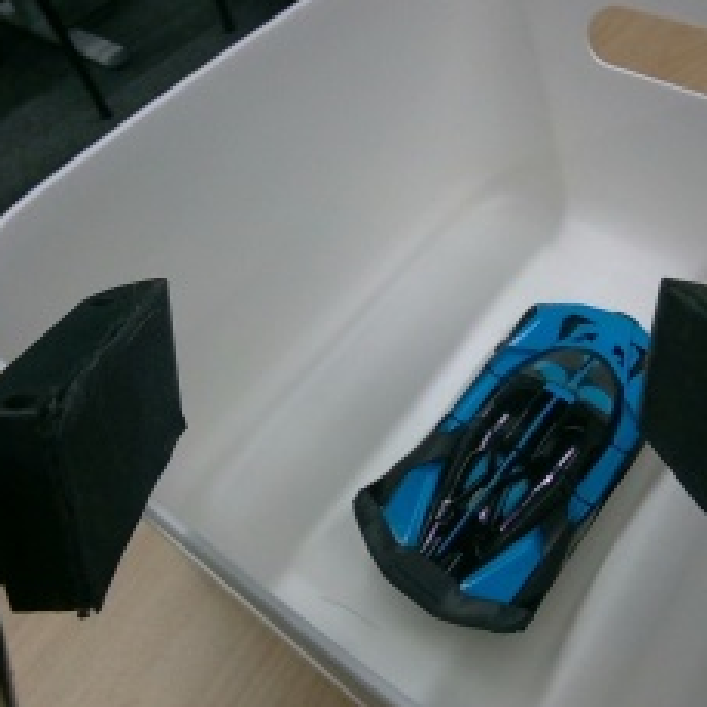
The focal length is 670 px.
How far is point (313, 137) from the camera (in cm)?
24.2
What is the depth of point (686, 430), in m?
0.101
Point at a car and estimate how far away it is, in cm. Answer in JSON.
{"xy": [476, 514], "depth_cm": 22.5}
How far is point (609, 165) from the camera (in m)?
0.310
